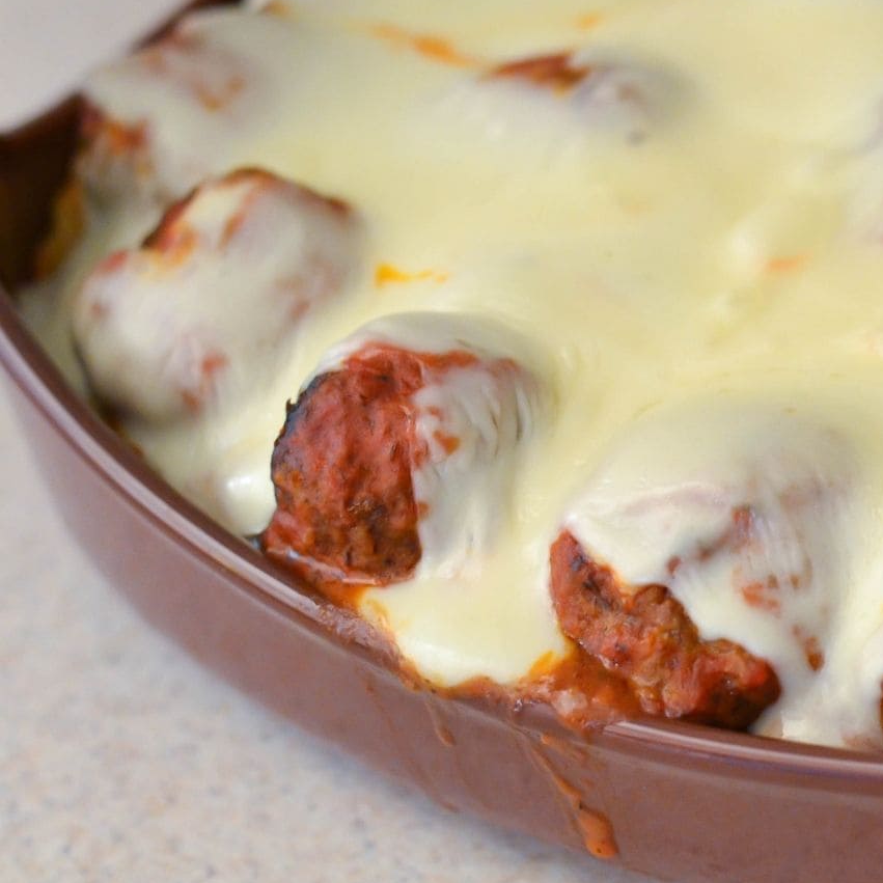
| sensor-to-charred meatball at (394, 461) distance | 40.6 centimetres |
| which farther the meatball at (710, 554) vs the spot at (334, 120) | the spot at (334, 120) |
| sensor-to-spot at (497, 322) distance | 42.4 centimetres |
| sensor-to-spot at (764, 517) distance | 38.7 centimetres |
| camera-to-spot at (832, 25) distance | 47.3 centimetres |
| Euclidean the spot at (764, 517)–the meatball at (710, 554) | 0.8 centimetres |
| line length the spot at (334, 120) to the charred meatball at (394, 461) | 8.7 centimetres |
